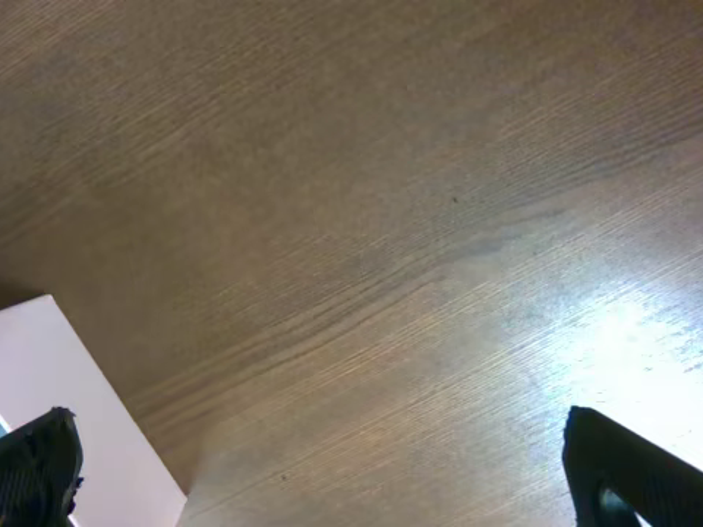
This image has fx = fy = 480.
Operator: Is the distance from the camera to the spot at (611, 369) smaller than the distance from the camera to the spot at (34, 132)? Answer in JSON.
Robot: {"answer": false}
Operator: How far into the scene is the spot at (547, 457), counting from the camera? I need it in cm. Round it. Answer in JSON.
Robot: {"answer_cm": 37}
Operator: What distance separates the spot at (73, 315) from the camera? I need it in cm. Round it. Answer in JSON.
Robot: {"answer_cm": 33}
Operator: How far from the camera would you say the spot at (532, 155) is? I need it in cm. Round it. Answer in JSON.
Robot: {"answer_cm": 34}
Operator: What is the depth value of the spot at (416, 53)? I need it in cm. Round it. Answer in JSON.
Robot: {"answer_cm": 32}
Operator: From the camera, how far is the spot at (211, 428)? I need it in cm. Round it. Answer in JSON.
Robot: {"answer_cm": 34}
